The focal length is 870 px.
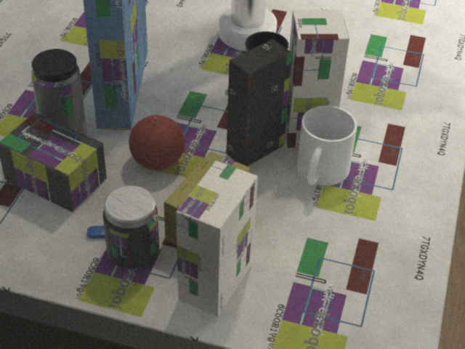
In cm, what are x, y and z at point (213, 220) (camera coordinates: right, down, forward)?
(-2.2, 5.3, 100.3)

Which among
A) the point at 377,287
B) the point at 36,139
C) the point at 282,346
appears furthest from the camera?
the point at 36,139

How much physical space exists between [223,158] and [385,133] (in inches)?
12.06

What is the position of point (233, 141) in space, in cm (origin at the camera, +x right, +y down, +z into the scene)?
(0.2, -4.9, 129.6)

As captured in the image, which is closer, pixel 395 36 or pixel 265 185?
pixel 265 185

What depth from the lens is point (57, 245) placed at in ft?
3.90

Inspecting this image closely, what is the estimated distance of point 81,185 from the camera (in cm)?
122.7

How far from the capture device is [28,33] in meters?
1.54

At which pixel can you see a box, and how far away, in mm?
[314, 65], 1235 mm

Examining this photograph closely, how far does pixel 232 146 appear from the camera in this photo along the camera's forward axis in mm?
1304

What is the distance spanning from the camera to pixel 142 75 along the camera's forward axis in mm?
1453

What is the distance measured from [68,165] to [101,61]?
0.17 m

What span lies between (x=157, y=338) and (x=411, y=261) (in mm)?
600

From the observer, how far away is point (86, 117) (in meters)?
1.38

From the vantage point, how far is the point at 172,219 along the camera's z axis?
1162 mm

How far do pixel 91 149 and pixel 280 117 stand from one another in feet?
0.93

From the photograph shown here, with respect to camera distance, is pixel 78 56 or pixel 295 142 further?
pixel 78 56

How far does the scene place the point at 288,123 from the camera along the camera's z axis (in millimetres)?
1322
